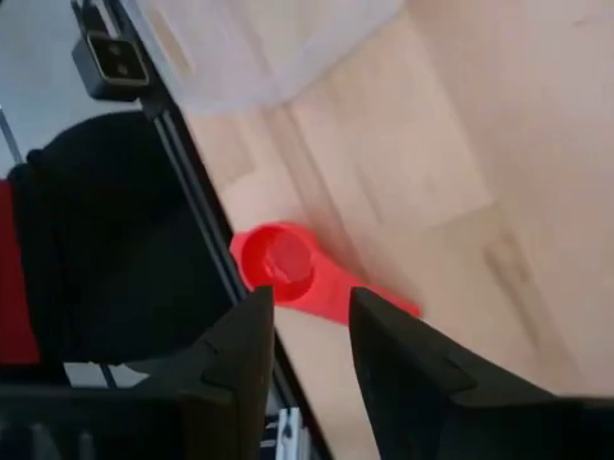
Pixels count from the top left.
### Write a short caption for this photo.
Gripper reaching for a red scoop-like object

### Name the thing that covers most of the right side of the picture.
A light wooden surface

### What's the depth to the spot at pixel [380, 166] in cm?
27.2

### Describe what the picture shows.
Two dark gripper fingers are positioned around the handle of a red scoop-like object lying near the edge of a light wooden table, with a whitish translucent object at the top and dark items off to the left.

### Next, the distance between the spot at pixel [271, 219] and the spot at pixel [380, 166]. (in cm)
9.4

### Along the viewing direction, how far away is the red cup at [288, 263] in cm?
31.2

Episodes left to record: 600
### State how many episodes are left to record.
600 episodes

